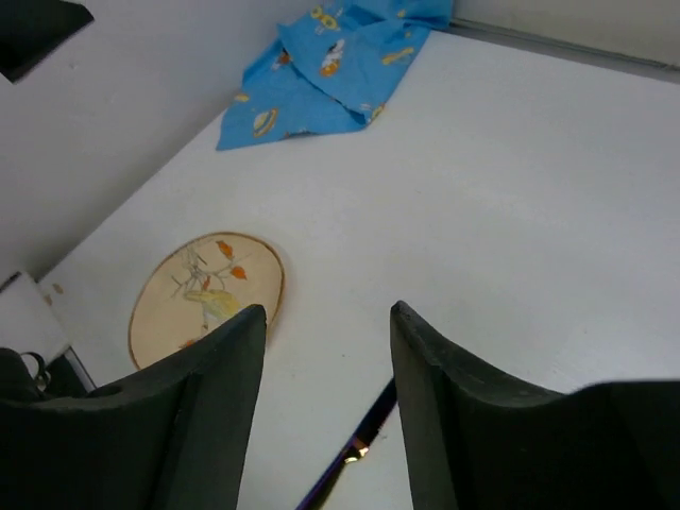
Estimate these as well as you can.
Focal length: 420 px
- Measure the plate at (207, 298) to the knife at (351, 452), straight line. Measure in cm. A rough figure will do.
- 25cm
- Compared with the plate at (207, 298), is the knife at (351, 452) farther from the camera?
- no
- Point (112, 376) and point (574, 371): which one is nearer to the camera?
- point (574, 371)
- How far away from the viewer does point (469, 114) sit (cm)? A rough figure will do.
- 55cm
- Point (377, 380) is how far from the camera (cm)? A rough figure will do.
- 40cm
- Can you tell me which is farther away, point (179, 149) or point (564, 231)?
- point (179, 149)
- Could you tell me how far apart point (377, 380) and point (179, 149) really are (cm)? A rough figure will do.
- 54cm
